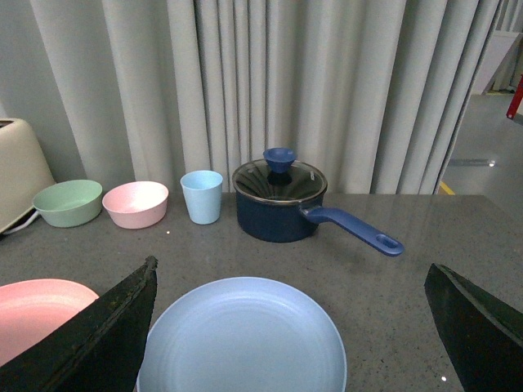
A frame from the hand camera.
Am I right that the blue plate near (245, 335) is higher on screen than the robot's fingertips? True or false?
false

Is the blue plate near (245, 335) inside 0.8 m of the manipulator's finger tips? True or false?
true

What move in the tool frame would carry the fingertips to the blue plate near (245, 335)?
left: 0.029 m, down: 0.276 m, forward: 0.188 m

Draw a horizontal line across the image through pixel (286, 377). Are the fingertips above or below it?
above

